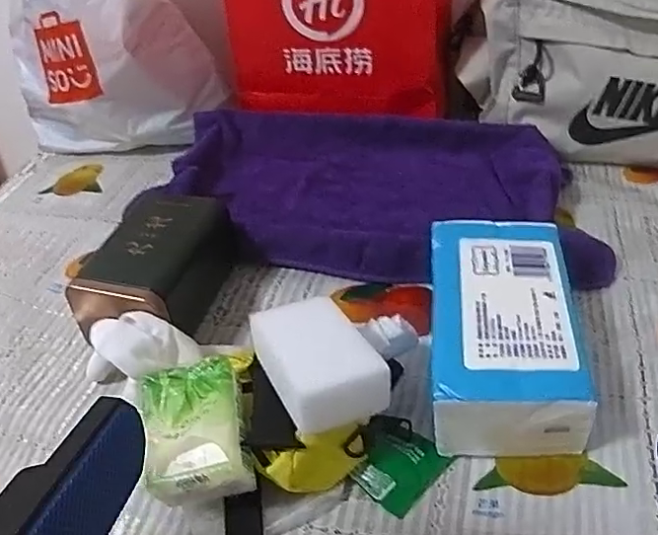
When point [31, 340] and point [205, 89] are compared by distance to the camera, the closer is point [31, 340].
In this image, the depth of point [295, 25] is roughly 591 mm.
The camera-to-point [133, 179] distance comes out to 626 mm.
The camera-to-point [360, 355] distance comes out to 308 mm.
